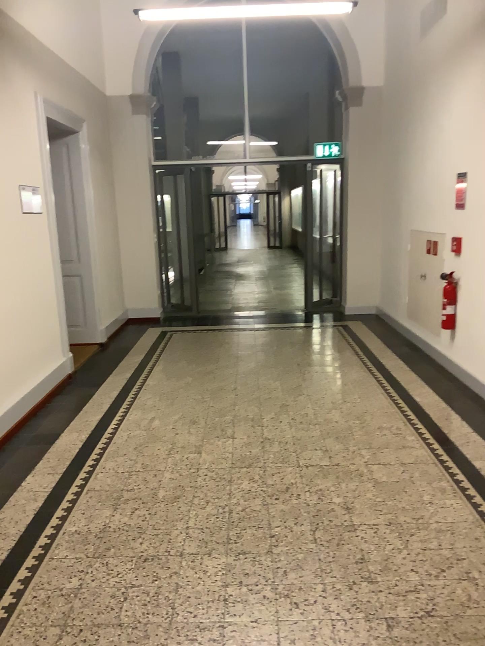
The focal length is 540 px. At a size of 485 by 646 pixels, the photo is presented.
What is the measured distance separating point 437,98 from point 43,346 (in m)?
4.12

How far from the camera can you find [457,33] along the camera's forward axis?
4.40 meters

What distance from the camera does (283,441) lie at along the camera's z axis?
3510mm

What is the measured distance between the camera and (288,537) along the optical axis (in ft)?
8.17

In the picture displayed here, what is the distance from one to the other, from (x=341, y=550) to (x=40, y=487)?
168 cm

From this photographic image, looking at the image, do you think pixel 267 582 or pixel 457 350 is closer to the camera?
pixel 267 582

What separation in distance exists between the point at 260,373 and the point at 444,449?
6.41ft

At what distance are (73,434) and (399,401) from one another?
94.7 inches

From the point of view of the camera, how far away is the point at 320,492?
113 inches

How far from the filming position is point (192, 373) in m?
4.97

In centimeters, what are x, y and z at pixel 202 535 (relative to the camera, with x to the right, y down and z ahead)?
(-19, 103, 252)

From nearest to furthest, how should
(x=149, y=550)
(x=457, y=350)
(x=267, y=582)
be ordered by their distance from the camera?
(x=267, y=582) < (x=149, y=550) < (x=457, y=350)

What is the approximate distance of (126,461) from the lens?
3.29 metres

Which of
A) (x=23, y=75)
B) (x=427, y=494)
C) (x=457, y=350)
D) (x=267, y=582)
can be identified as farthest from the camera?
(x=457, y=350)

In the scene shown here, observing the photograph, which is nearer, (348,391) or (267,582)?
(267,582)

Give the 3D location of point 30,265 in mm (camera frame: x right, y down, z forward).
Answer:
(-1678, -405, 4262)

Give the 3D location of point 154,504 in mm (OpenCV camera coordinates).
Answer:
(-455, 984, 2793)

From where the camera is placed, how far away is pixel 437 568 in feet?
7.39

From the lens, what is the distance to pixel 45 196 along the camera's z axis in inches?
178

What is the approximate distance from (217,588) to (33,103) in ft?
12.8

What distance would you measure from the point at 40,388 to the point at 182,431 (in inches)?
53.3

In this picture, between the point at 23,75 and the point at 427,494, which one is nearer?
the point at 427,494

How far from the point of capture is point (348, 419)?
382cm
